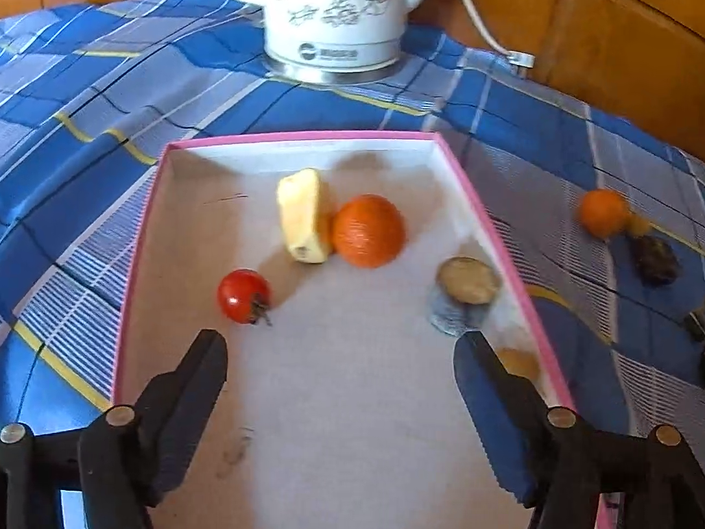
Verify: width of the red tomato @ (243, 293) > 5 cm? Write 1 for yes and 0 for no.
0
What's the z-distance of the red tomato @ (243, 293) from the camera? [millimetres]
Maybe 178 mm.
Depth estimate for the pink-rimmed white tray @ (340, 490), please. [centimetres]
Roughly 14.0 cm.
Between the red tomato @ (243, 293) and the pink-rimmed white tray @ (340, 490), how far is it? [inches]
About 3.9 in apart.
